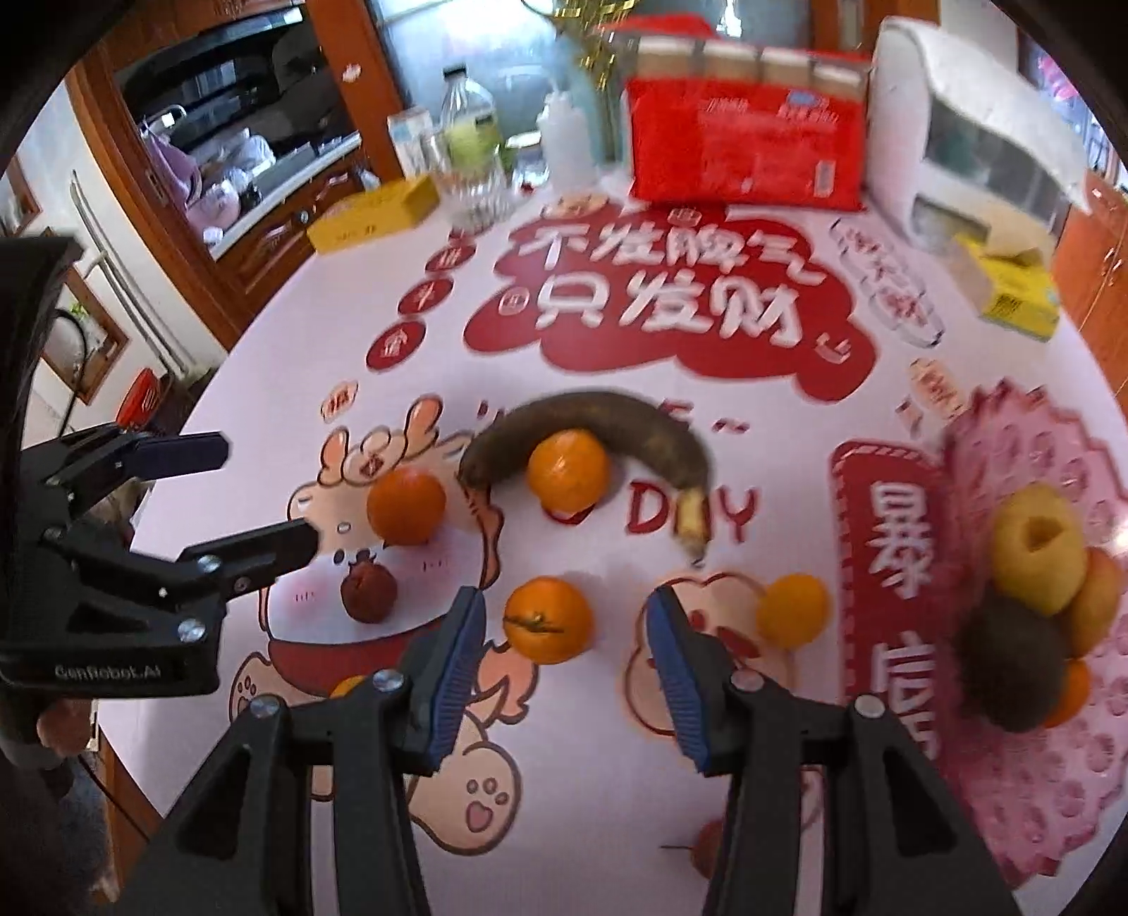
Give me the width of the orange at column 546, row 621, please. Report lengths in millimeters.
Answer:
37 mm
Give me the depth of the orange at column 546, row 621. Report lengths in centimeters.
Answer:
17.1 cm
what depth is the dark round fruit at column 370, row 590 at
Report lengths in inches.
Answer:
7.8 in
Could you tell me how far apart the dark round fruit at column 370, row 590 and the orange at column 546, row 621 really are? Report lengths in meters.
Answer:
0.096 m
